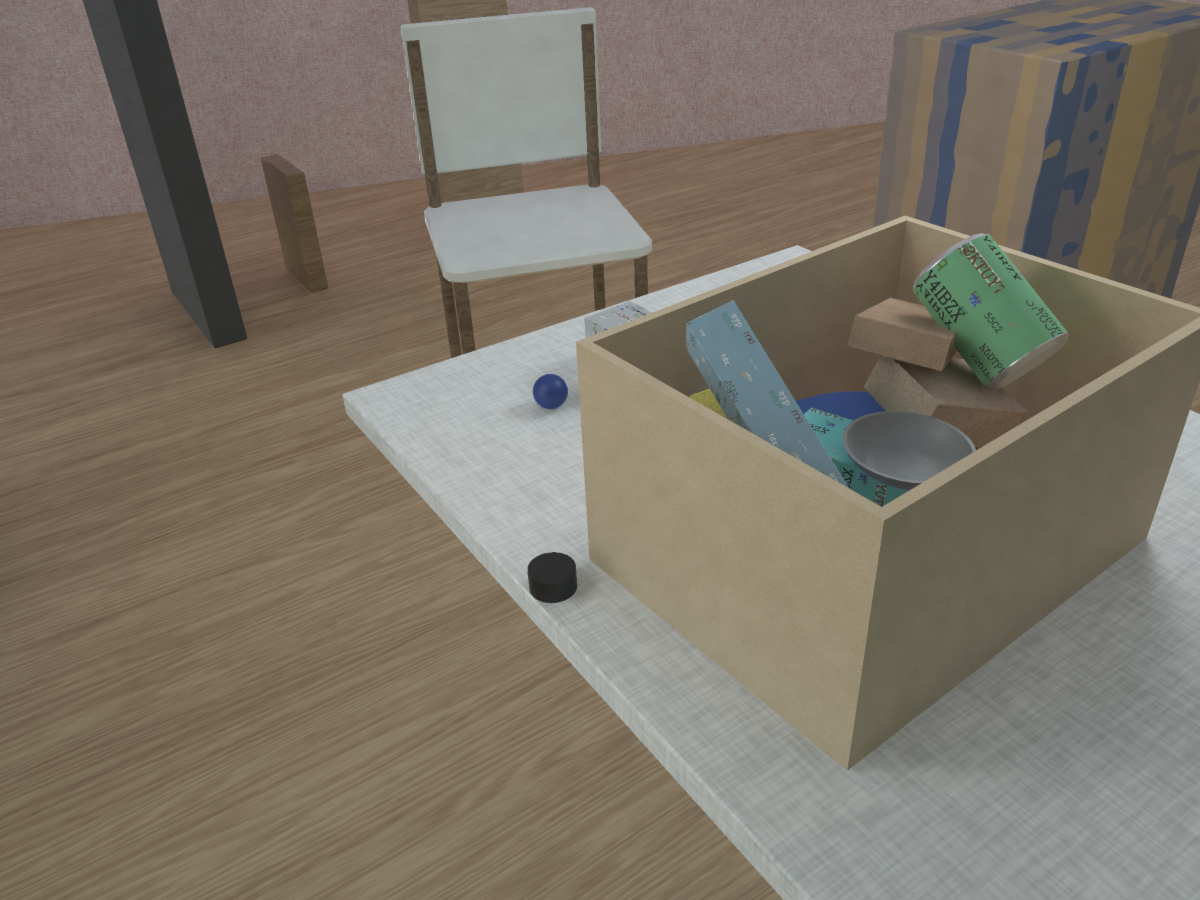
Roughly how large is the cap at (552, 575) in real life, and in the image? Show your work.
Real size ≈ 4.5 cm
Edge pixels: (552, 552), (552, 602)
Size in the image = 602 - 552 = 50 px
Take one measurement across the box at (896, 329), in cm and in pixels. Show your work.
Real size ≈ 7.9 cm
Edge pixels: (854, 318), (954, 344)
Size in the image = √((954 - 854)² + (344 - 318)²) = 103 px
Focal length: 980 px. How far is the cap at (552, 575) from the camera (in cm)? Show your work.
Depth = focal length × real size / size in the image = 980 × 4.5 / 50 = 88.2 cm
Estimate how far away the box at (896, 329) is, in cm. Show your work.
Depth = focal length × real size / size in the image = 980 × 7.9 / 103 = 75.2 cm
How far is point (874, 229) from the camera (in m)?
0.94
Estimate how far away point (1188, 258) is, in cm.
296.1
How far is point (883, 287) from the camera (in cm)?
97.6
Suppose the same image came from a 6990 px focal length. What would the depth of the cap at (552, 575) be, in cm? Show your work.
Depth = focal length × real size / size in the image = 6990 × 4.5 / 50 = 629.1 cm
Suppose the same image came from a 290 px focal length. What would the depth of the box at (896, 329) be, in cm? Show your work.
Depth = focal length × real size / size in the image = 290 × 7.9 / 103 = 22.2 cm
